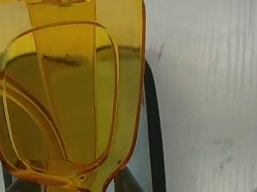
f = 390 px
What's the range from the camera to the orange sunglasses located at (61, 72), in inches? Depth: 4.7 inches.
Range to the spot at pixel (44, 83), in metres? 0.118 metres, roughly.
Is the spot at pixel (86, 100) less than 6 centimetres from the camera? no
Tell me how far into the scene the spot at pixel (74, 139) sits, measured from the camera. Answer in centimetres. It's 12.7 centimetres away.
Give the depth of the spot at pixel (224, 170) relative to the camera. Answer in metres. 0.275 metres.
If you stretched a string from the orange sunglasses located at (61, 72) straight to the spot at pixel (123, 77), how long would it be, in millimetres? It's about 20 millimetres.
